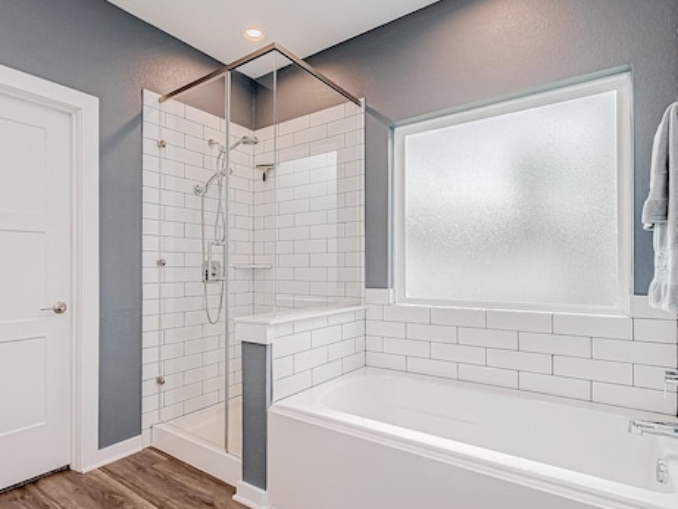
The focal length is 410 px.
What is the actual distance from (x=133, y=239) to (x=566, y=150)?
2.57 meters

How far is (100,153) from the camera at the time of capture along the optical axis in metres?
2.37

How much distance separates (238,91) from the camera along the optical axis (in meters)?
2.49

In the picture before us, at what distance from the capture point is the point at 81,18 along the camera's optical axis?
2.29 m

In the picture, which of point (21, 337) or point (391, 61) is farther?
point (391, 61)

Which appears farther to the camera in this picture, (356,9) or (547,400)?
(356,9)

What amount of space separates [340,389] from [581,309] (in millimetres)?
1334

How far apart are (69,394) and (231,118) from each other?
190 centimetres

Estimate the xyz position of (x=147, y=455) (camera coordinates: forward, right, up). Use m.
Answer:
(2.45, -1.21, -1.26)

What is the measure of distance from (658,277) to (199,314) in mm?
2318

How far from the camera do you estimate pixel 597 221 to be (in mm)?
2226

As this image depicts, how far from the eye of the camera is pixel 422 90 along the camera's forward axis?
8.69 ft

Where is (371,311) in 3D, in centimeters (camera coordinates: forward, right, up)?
(279, 21, -38)

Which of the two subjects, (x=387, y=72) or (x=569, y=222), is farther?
(x=387, y=72)

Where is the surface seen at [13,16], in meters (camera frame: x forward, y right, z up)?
(1.99, -1.66, 1.21)

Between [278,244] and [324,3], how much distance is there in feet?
4.91

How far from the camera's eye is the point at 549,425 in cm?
210

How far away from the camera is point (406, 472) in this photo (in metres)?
1.59

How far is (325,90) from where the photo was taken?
2.78 metres

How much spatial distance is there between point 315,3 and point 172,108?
3.70ft

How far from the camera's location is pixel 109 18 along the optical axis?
2.43 m
